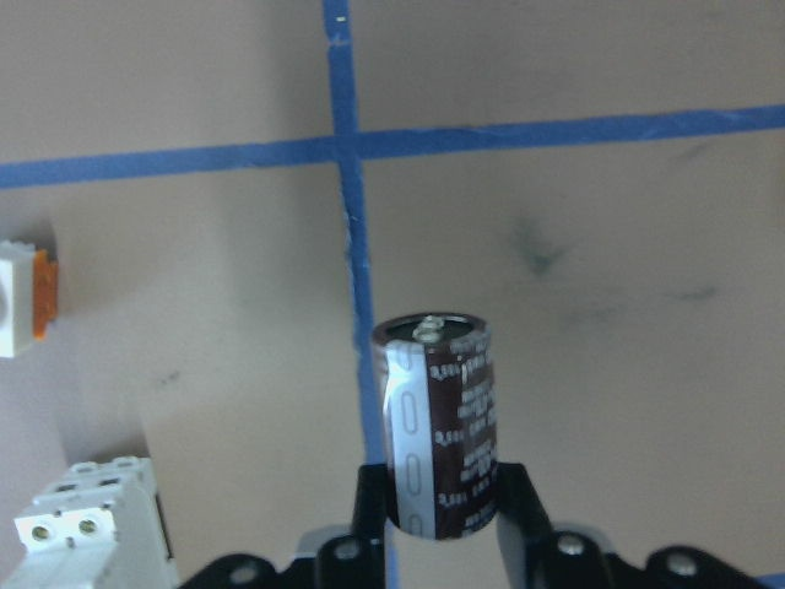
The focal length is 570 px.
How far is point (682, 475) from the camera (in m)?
0.274
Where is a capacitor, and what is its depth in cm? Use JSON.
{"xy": [432, 358], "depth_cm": 13.0}
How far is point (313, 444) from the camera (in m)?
0.255
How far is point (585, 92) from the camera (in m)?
0.230
